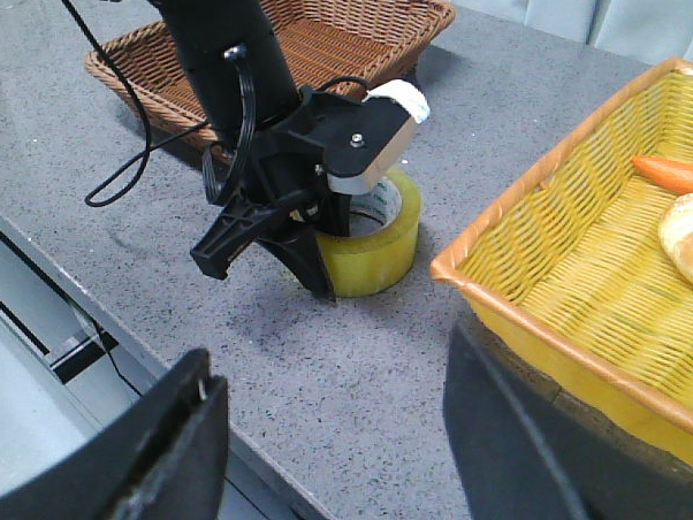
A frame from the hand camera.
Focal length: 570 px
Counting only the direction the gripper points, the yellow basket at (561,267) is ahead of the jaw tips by 29.0 cm.
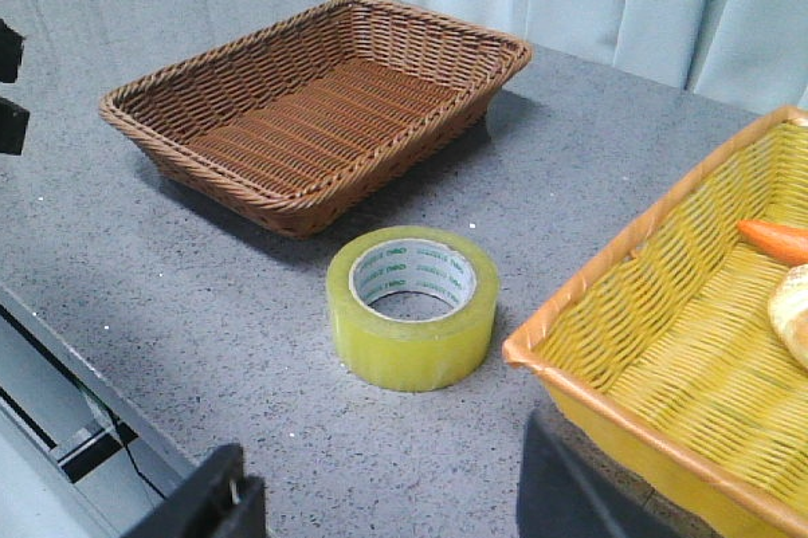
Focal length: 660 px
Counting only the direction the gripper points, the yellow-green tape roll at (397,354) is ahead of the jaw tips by 26.2 cm.
